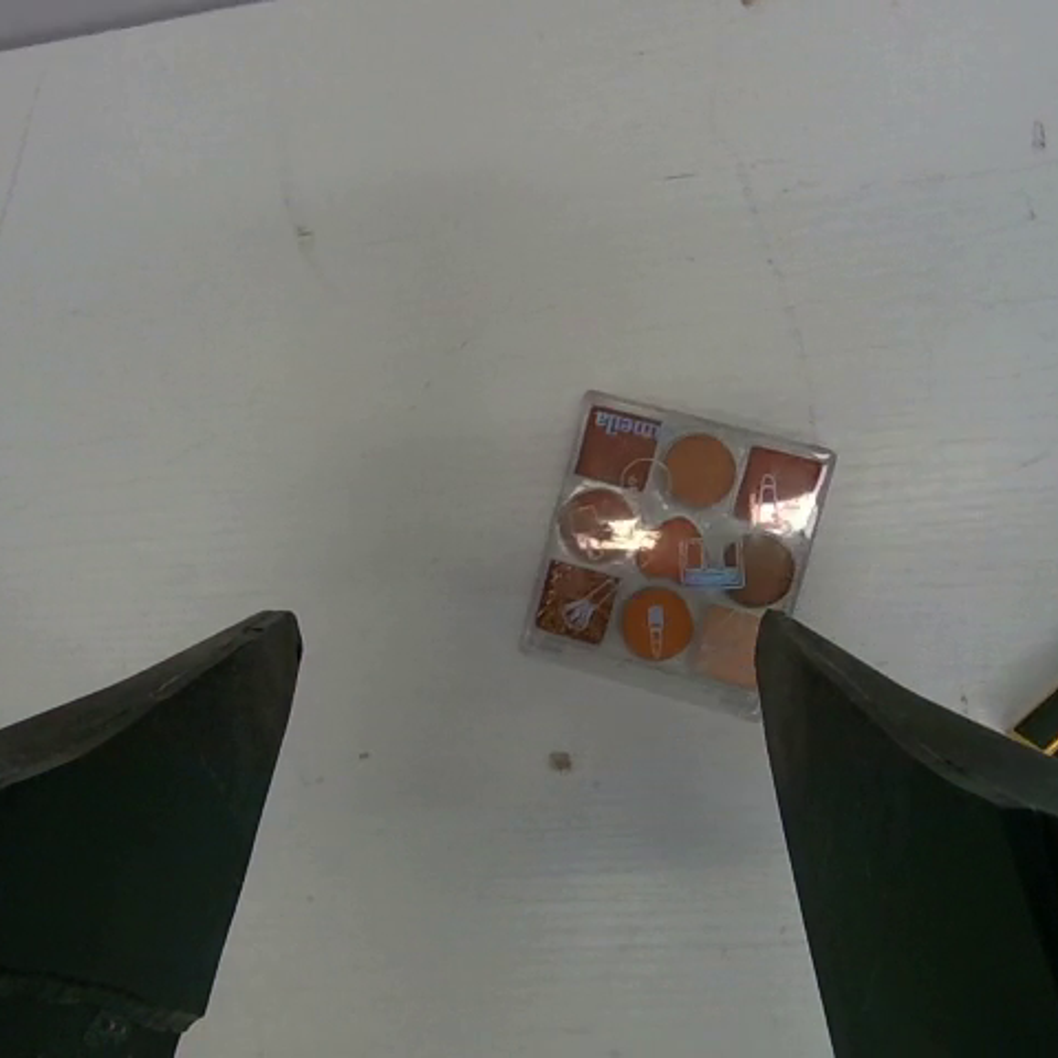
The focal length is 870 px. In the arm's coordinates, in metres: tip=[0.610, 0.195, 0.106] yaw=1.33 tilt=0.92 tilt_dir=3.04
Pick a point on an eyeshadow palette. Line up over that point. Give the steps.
Eyeshadow palette: pixel (682, 527)
Spot straight below the gripper: (590, 611)
Error right in the picture ≈ 0.024 m
Error up in the picture ≈ 0.021 m
Picture right, in the arm's axes = (cos(yaw), sin(yaw)) = (cos(1.33), sin(1.33)) = (0.238, 0.971)
Picture up, in the arm's axes = (-sin(yaw), cos(yaw)) = (-0.971, 0.238)
Move = error right × picture right + error up × picture up = 0.024 × (0.238, 0.971) + 0.021 × (-0.971, 0.238) = (-0.015, 0.028) m
New position = tip + move = (0.610, 0.195) + (-0.015, 0.028) = (0.595, 0.223) m
Length of the move = √((-0.015)² + 0.028²) = 0.032 m
Lined up before the move (within 0.02 m)? 0.032 ≥ 0.02, so no
